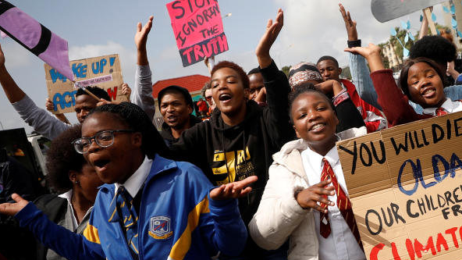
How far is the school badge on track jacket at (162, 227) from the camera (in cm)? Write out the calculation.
Edges: (148, 231), (172, 231)
Real size ≈ 11.9 cm
Size in pixels = 172 - 148 = 24 px
Focal length ≈ 410 px
Depth = focal length × real size / size in pixels = 410 × 11.9 / 24 = 203.3 cm
